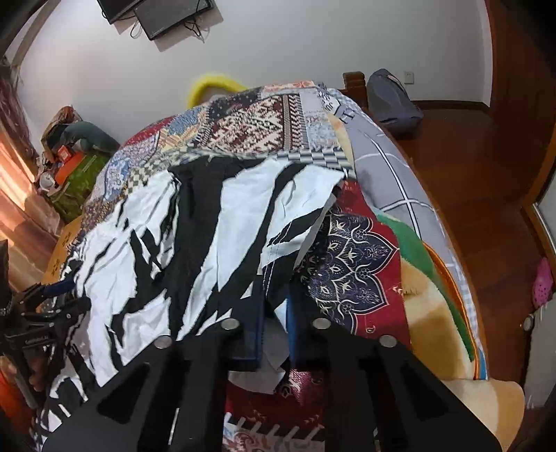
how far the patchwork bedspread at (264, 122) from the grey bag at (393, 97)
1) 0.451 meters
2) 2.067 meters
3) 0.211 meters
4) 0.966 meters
4
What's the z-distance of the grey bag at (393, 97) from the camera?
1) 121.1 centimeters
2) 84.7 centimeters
2
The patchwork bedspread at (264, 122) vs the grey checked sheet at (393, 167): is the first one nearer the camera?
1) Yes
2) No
2
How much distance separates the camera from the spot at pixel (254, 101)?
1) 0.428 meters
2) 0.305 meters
1
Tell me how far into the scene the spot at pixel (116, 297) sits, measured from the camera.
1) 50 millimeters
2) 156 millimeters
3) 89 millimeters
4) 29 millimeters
2
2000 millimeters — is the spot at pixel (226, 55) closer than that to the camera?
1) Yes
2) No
1
